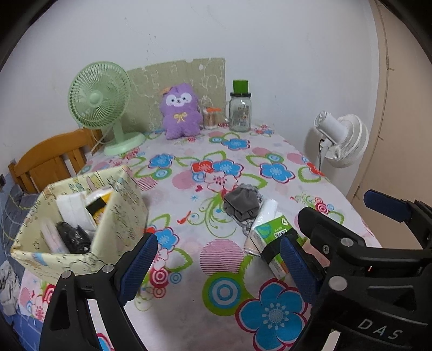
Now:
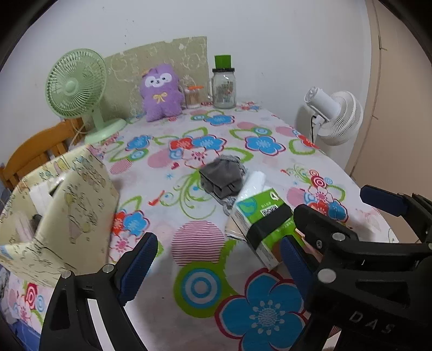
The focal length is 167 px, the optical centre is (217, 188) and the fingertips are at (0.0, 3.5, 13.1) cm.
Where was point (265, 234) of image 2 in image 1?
[276, 252]
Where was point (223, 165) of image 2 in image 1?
[244, 193]
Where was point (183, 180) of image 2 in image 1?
[207, 202]
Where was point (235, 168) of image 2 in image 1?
[254, 197]
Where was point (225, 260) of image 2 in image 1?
[244, 272]
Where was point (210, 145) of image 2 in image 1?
[229, 170]
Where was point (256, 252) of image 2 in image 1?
[269, 265]
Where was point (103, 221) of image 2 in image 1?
[138, 235]
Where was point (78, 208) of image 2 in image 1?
[122, 225]
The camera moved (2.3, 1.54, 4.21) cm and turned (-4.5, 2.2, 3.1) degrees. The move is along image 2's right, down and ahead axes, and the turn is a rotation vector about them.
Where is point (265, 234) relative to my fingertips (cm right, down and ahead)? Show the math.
Match in image 1: (276, 252)
Lens distortion: too large to triangulate
Estimated depth ≈ 13.9 cm
Right of the camera ≈ 4.2 cm
Down from the camera ≈ 4.0 cm
From the fingertips = (right, down, depth) - fingertips = (4.2, 4.0, 13.9) - (0.0, 3.5, 13.1) = (4.2, 0.5, 0.8) cm
Between the fingers? maybe
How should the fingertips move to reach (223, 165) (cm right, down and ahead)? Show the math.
Match in image 1: (244, 193)
Lens distortion: small
With the camera's turn undone = (244, 193) rotated by (4.5, -2.2, -3.1) degrees = (237, 179)
Disparity in x = 237 - 223 = 14 px
Pixels from centre = 237 - 217 = 20 px
Depth = (focal length · move right - pixels from centre · move ahead) / disparity = (167 · 2.3 - 20 · 4.21) / 14 = (384.1 - 84.2) / 14 = 299.9 / 14 = 21.4 cm
Right of the camera = (x - centre x) · depth / focal length = (223 - 217) · 21.4 / 167 = 0.8 cm
Down from the camera = (y - centre y) · depth / focal length = (165 - 188) · 21.4 / 167 = -2.9 cm
From the fingertips = (right, down, depth) - fingertips = (0.8, -2.9, 21.4) - (0.0, 3.5, 13.1) = (0.8, -6.4, 8.3) cm
Between the fingers? no
